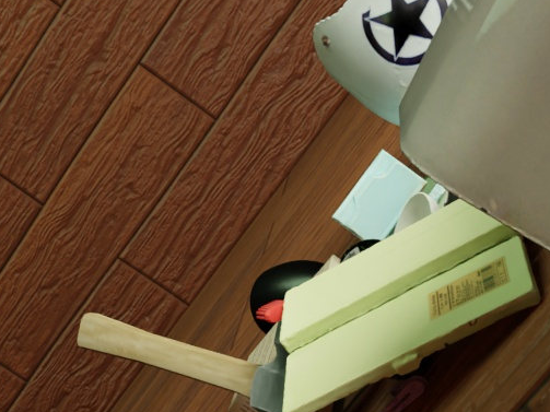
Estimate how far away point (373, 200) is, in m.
0.912
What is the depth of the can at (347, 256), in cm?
75.4
